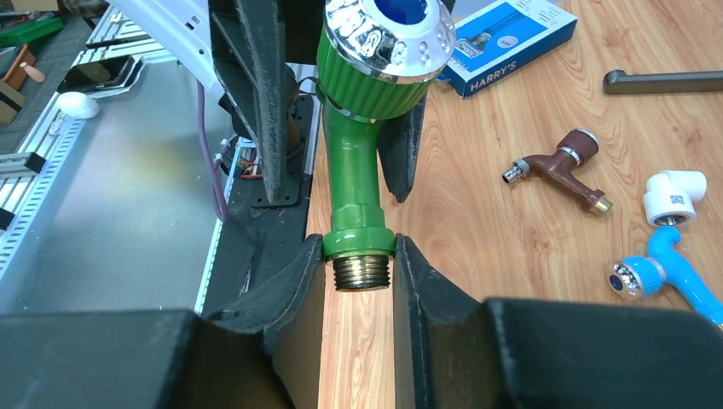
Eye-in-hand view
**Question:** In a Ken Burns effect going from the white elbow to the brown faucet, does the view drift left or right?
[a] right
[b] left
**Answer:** b

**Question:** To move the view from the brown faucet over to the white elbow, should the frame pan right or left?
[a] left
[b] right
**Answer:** b

